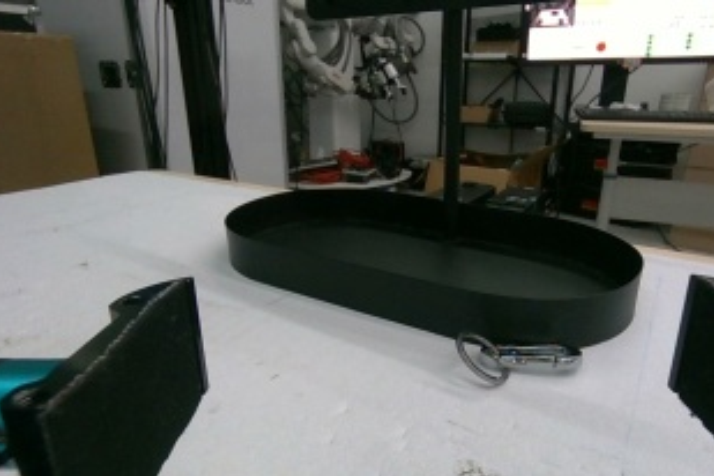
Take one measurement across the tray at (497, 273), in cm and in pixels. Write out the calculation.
Actual size ≈ 25.3 cm
Edges: (227, 233), (633, 298)
Size in pixels = √((633 - 227)² + (298 - 233)²) = 411 px
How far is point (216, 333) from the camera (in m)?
0.274
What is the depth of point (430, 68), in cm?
344.0
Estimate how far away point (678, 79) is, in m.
2.283
